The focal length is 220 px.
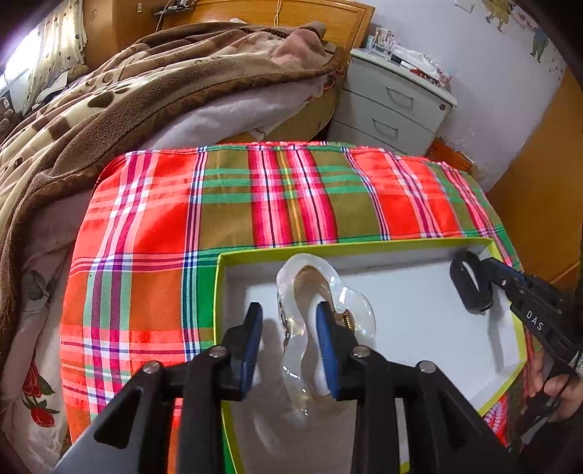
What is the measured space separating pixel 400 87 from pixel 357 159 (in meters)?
0.61

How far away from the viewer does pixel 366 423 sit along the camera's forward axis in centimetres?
4.6

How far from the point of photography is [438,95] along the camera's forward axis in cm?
47.9

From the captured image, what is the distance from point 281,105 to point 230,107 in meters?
0.14

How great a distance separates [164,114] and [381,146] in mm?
751

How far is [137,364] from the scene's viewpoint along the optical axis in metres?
0.11

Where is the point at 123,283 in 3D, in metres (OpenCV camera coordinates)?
(-0.118, 0.024, 0.127)

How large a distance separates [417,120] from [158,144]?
787mm

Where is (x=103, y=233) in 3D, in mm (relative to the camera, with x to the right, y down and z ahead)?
(-158, -14, 143)

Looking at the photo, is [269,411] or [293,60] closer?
[269,411]

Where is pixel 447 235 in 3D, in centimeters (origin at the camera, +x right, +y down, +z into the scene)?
(18.2, -1.7, 20.9)

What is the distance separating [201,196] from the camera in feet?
0.57

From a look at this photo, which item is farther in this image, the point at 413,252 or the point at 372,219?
the point at 372,219

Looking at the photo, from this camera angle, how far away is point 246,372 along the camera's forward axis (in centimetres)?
7.2

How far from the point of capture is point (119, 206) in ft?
0.52

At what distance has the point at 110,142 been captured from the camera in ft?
0.74

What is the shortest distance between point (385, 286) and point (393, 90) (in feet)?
2.44

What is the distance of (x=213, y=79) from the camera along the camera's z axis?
1.046 feet

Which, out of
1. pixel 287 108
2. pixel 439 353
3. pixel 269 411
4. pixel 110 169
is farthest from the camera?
pixel 287 108

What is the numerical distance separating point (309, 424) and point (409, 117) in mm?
864

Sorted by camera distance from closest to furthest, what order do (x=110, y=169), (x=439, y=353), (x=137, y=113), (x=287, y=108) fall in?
(x=439, y=353), (x=110, y=169), (x=137, y=113), (x=287, y=108)

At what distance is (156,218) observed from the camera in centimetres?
15.5

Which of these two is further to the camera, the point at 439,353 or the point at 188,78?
the point at 188,78
